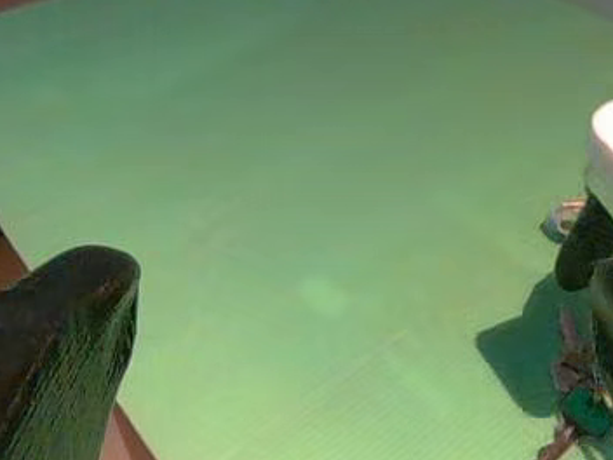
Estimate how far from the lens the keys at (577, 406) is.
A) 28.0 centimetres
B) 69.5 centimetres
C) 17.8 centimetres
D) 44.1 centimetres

A

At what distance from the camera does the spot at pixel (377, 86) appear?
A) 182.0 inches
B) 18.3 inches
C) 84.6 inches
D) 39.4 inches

B

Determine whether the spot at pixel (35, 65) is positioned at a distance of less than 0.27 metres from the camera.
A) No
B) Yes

A

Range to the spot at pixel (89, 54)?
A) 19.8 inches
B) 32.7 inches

A

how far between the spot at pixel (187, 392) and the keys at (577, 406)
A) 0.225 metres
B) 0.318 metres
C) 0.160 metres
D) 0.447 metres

C

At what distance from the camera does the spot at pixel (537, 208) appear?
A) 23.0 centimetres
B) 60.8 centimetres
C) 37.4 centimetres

C

